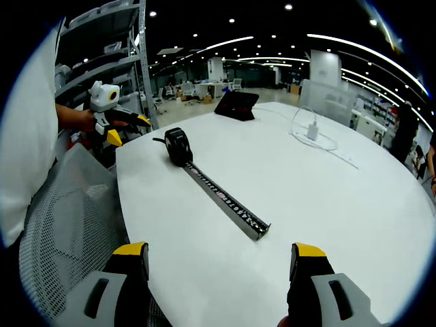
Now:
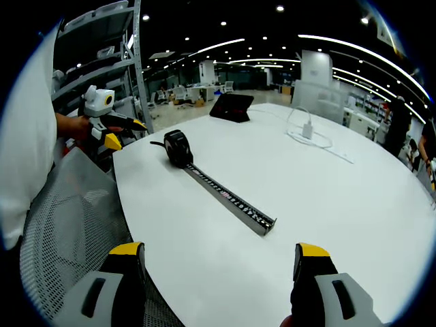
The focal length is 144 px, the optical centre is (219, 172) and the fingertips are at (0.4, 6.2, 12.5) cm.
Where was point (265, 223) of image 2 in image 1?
[259, 228]
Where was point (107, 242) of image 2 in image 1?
[105, 236]
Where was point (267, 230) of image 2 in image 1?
[260, 235]
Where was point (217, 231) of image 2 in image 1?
[210, 233]
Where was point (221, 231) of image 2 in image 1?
[214, 233]
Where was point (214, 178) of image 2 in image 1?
[211, 178]
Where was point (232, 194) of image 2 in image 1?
[228, 195]
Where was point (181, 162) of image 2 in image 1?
[180, 160]
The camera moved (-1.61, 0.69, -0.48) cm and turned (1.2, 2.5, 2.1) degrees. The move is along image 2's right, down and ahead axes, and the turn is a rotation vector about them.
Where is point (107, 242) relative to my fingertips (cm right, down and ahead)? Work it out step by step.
In image 1: (105, 236)
Lens distortion: too large to triangulate
Depth by eye ≈ 17.9 cm
Right of the camera ≈ -20.1 cm
Down from the camera ≈ 12.5 cm
Offset = (right, down, depth) - fingertips = (-20.1, 12.5, 17.9) - (0.4, 6.2, 12.5) = (-20.5, 6.3, 5.4) cm
Is that point where the fingertips would close? no
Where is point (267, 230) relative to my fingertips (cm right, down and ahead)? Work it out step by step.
In image 1: (260, 235)
Lens distortion: small
With the camera's turn undone = (260, 235) rotated by (-1.2, -2.5, -2.1) degrees = (256, 236)
Parallax in x = 256 - 267 = -11 px
Pixels from centre = 256 - 219 = 37 px
Depth = (focal length × move right - pixels from centre × move ahead) / parallax = (144 × (-1.61) - 37 × (-0.48)) / (-11) = (-231.84 - (-17.76)) / (-11) = -214.08 / (-11) = 19.5 cm
Right of the camera ≈ 7.1 cm
Down from the camera ≈ 8.6 cm
Offset = (right, down, depth) - fingertips = (7.1, 8.6, 19.5) - (0.4, 6.2, 12.5) = (6.7, 2.4, 7.0) cm
Is that point where the fingertips would close? no
